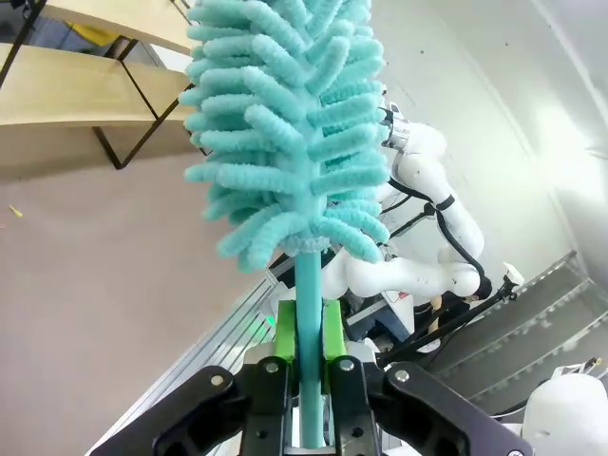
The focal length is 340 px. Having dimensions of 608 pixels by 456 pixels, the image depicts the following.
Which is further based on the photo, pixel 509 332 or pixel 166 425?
pixel 509 332

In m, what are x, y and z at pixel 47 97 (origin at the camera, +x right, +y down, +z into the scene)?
(-0.400, -0.211, 0.399)

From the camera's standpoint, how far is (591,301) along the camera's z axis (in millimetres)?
2589

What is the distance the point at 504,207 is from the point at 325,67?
161.75 inches

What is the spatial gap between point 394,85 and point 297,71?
3848mm

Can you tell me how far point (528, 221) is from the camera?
3453mm

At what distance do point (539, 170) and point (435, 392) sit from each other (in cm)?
418.5

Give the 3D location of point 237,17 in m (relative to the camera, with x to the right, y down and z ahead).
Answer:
(-0.022, -0.072, 0.098)

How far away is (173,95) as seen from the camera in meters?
0.75

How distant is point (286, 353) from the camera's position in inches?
4.41

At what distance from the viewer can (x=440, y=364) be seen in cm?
358.2

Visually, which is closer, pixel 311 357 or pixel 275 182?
pixel 275 182

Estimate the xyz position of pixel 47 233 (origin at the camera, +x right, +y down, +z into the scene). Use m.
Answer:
(-0.433, 0.000, 0.467)

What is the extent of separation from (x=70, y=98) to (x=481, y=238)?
1094 mm

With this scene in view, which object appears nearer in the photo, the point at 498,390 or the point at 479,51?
the point at 498,390

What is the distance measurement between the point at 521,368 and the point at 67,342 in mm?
3475

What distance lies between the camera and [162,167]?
0.85 meters

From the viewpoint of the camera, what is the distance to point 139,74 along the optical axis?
672 millimetres

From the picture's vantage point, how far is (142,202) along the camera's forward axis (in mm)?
715

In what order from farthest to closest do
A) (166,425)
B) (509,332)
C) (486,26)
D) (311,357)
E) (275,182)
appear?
(509,332) → (486,26) → (311,357) → (275,182) → (166,425)

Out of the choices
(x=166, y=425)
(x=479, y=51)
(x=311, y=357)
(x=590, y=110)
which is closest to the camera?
(x=166, y=425)

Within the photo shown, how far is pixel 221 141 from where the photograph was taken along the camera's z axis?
0.334ft

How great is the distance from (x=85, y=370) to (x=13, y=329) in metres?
0.13
